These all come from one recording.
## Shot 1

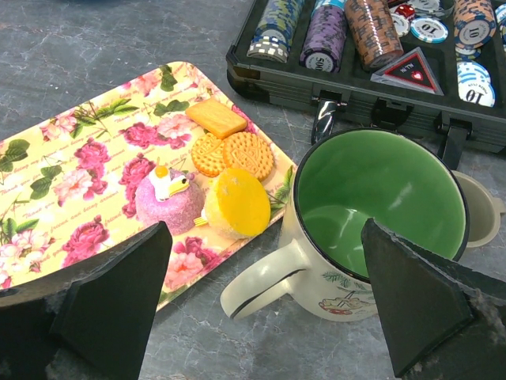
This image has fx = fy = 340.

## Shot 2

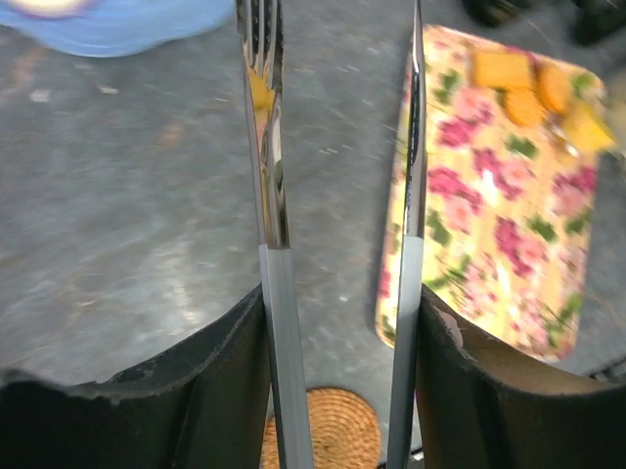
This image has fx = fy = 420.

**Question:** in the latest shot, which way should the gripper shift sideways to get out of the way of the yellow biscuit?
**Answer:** left

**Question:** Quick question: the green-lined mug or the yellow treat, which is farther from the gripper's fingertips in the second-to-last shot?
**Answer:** yellow treat

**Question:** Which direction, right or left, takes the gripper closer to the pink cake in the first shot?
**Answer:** left

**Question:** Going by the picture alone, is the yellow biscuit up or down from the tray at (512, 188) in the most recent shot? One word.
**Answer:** up

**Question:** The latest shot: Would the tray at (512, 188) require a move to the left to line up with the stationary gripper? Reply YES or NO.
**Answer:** YES.

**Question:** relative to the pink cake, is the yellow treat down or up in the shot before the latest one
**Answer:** up

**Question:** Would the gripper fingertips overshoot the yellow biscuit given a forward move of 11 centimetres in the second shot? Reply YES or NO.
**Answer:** NO.

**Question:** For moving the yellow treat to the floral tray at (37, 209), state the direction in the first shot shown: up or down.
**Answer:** down

